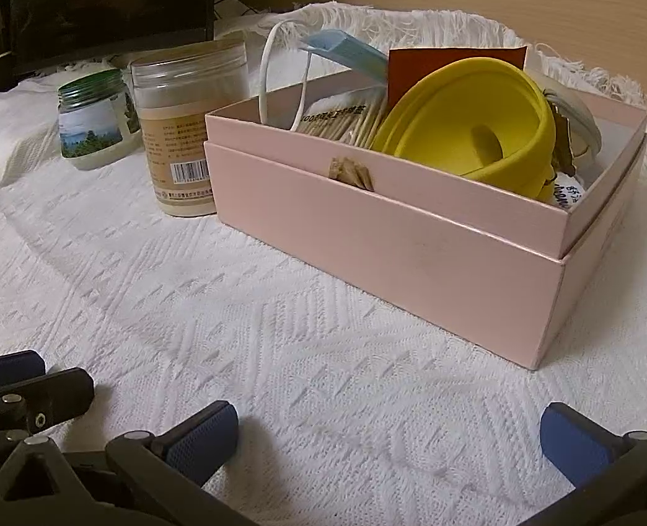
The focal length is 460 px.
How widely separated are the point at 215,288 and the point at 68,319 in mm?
71

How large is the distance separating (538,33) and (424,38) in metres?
0.10

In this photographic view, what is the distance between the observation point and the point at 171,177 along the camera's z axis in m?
0.26

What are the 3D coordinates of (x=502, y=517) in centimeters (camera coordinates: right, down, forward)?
(4.6, 6.7, 10.2)

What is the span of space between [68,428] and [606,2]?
44.1cm

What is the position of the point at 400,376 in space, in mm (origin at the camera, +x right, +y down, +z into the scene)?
(25, 37, 146)

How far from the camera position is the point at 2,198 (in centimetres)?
33.4

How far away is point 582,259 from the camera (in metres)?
0.15

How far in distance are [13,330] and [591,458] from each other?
230 mm

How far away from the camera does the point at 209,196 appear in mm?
256

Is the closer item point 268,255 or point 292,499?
point 292,499

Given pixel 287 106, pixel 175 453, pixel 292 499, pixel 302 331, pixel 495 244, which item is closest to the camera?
pixel 175 453

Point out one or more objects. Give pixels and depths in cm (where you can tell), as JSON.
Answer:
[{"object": "blue face mask", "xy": [346, 50], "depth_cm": 21.0}, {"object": "crowded box", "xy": [401, 245], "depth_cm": 16.7}, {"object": "yellow silicone funnel", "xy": [470, 128]}]

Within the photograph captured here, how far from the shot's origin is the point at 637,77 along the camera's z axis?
0.29 m

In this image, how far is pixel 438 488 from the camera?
0.11 meters

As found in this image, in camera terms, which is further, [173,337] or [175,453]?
[173,337]

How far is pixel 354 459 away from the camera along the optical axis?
12.2cm

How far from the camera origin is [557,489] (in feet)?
0.34
